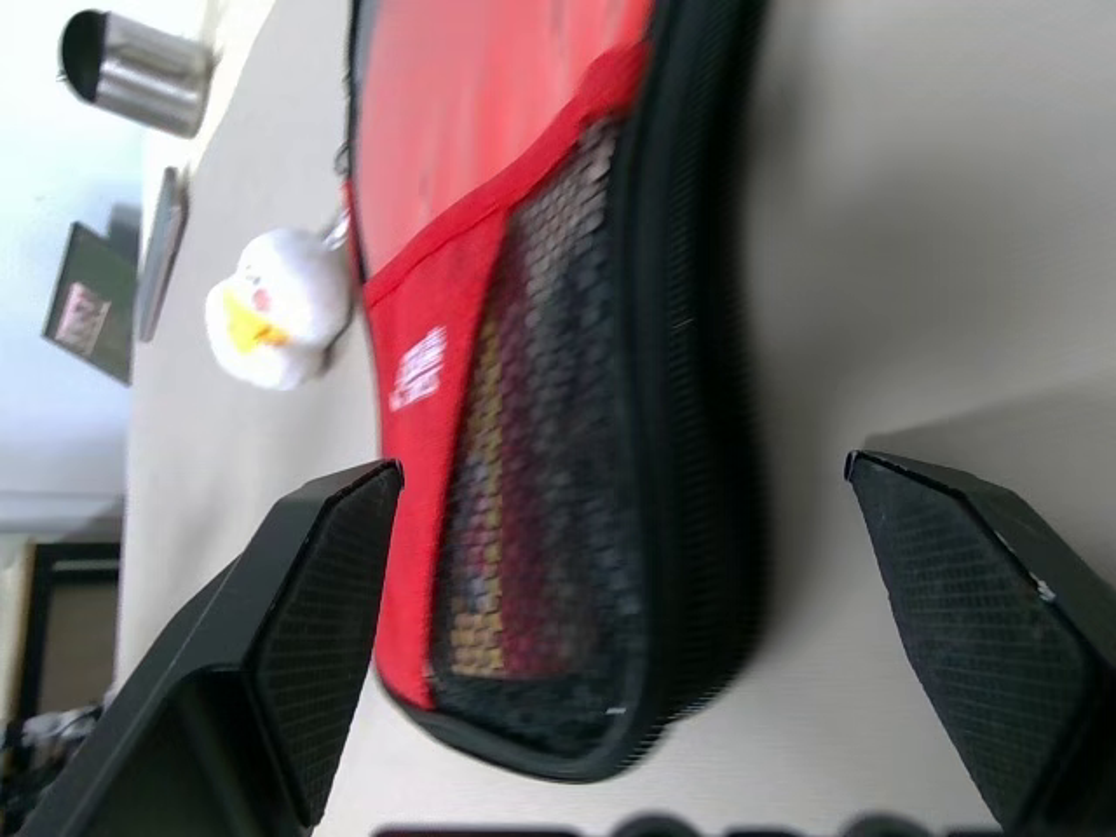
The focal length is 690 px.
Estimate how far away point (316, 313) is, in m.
0.26
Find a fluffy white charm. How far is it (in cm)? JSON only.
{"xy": [281, 309], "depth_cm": 25.7}
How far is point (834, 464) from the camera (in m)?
0.10
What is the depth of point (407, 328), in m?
0.17
